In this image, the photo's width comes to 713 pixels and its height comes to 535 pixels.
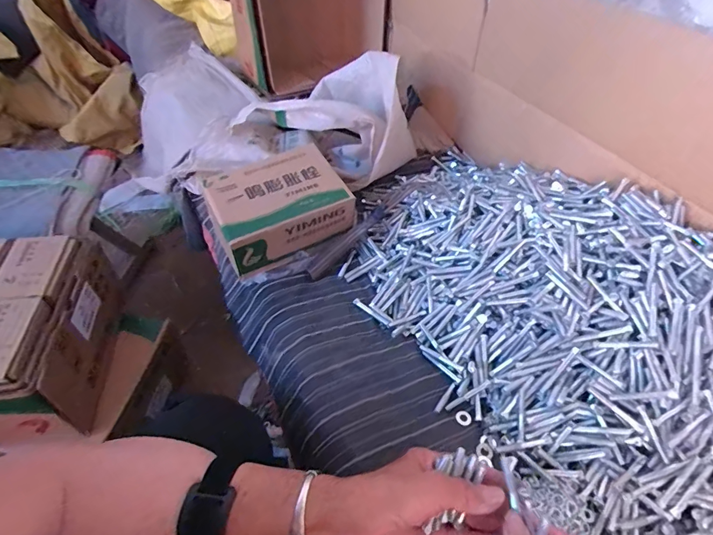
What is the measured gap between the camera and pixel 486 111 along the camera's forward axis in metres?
0.714

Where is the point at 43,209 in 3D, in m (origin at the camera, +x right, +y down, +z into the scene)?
(-0.616, -0.115, 0.806)

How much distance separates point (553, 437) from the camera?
0.421m

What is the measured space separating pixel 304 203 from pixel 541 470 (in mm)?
406

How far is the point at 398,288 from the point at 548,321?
18.3cm

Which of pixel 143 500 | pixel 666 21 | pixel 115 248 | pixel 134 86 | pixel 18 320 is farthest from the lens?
pixel 134 86

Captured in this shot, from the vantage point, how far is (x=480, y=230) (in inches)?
21.30

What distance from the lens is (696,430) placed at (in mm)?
392

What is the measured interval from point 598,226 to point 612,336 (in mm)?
133

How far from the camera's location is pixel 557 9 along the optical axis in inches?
22.21

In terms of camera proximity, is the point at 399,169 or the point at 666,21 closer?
the point at 666,21

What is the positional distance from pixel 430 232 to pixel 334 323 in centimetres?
18.9

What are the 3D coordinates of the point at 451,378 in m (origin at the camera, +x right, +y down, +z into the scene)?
(0.110, 0.129, 0.475)

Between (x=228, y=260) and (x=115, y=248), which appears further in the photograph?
(x=115, y=248)

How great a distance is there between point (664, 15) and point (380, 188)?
0.420 meters

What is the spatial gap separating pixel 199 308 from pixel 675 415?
3.044 feet

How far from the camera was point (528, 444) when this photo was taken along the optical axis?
0.420 meters

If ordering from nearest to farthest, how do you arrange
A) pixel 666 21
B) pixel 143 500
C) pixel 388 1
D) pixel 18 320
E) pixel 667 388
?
pixel 143 500 < pixel 667 388 < pixel 666 21 < pixel 18 320 < pixel 388 1

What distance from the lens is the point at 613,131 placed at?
1.834ft

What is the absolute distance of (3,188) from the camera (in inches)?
31.68

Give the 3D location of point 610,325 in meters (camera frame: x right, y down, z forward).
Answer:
(0.278, 0.064, 0.448)

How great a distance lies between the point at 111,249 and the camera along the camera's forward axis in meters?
1.052

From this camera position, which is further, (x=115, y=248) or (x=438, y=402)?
(x=115, y=248)
